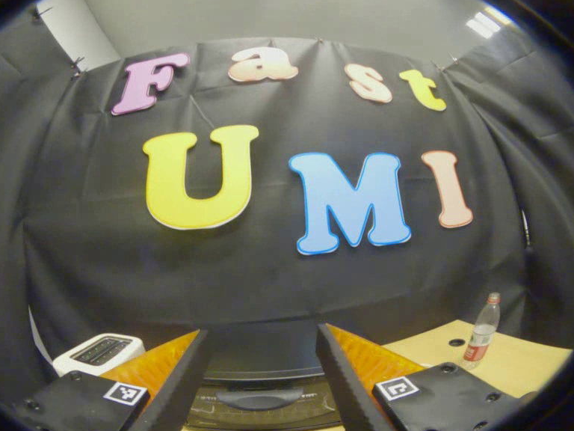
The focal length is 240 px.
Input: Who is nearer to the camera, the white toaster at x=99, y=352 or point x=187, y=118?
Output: When the white toaster at x=99, y=352 and point x=187, y=118 are compared by distance to the camera, the closer is the white toaster at x=99, y=352.
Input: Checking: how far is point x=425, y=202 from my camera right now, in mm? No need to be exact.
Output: Point x=425, y=202 lies at roughly 714 mm from the camera.
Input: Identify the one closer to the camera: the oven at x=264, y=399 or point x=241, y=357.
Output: In this photo, of the oven at x=264, y=399 and point x=241, y=357, the one closer to the camera is the oven at x=264, y=399.
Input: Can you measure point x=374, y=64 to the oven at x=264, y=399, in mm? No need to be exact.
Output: Measured in 3D, the distance from point x=374, y=64 to the oven at x=264, y=399 is 1313 mm.
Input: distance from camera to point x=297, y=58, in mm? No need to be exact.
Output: Point x=297, y=58 appears at a camera distance of 795 mm.
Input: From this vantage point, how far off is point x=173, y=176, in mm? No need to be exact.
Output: The camera sees point x=173, y=176 at a depth of 617 mm.
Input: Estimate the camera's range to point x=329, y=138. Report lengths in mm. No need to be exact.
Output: The camera's distance to point x=329, y=138 comes out to 715 mm.
